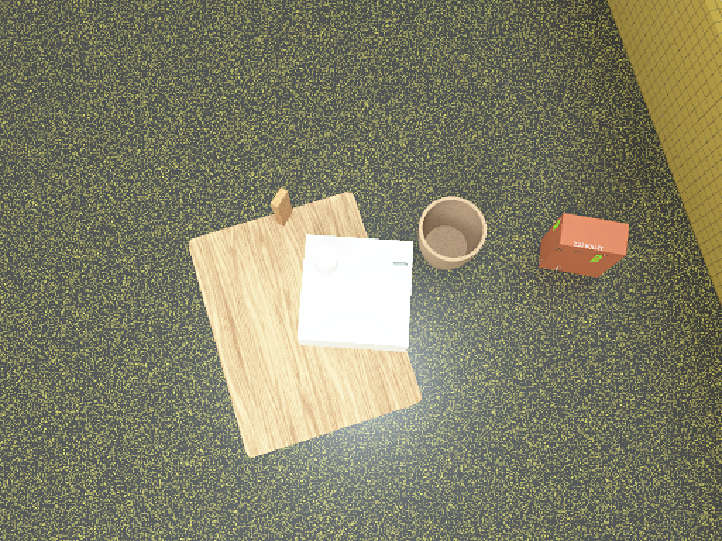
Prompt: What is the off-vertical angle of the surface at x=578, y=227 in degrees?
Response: 90

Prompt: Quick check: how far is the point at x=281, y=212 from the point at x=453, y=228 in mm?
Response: 254

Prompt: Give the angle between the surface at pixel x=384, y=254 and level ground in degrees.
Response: 0

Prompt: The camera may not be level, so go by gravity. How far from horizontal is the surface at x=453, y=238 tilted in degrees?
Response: 1

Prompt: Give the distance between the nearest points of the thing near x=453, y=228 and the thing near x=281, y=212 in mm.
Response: 185

